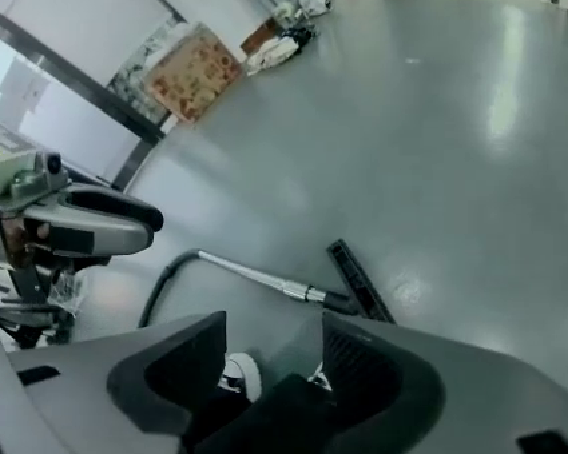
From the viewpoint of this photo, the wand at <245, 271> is 56.2 centimetres away.
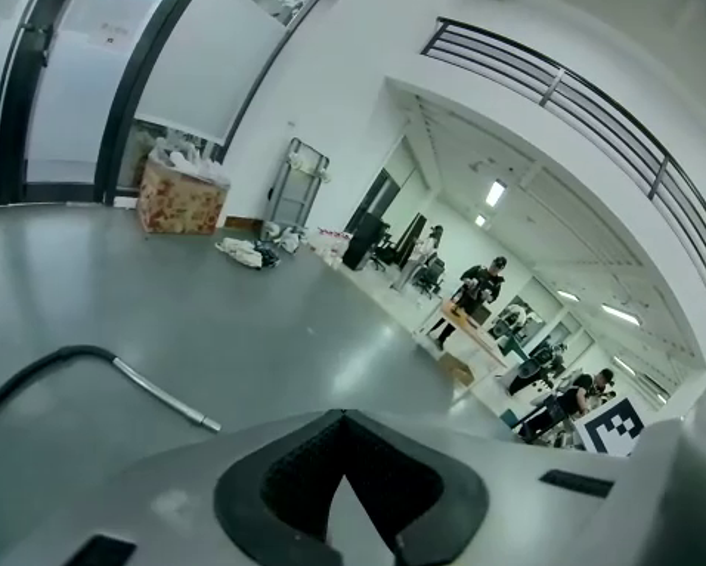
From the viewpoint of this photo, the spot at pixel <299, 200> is 248.6 centimetres away.
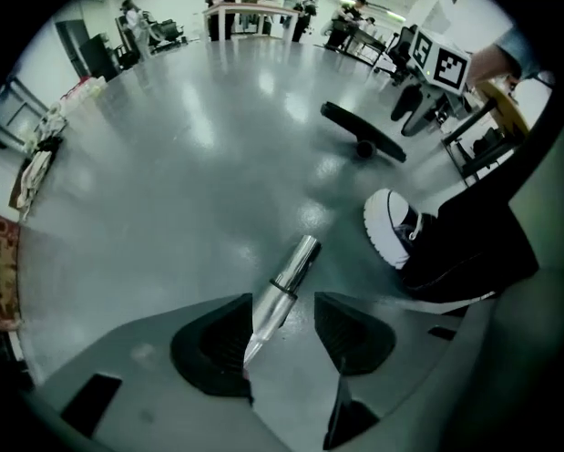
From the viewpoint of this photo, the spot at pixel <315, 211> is 22.0 centimetres away.
